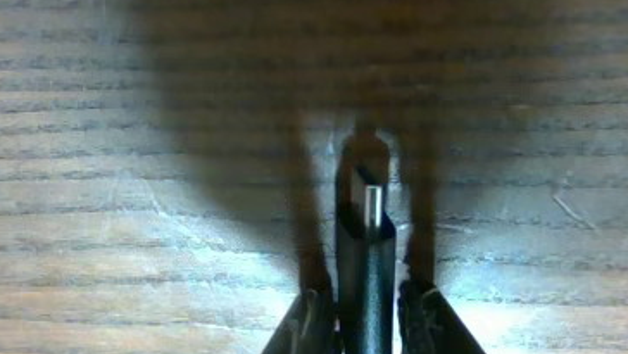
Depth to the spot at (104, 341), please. 110 millimetres
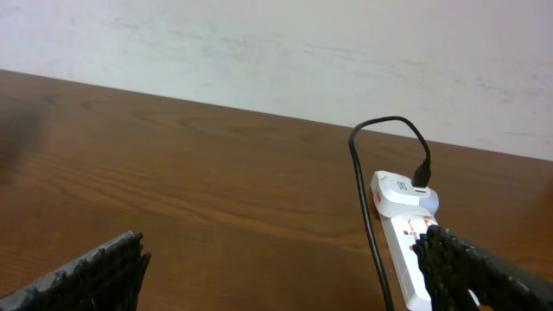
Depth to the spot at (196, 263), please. 278 millimetres
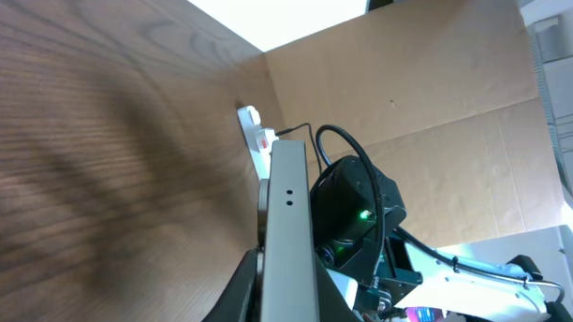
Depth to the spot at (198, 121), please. 481 millimetres
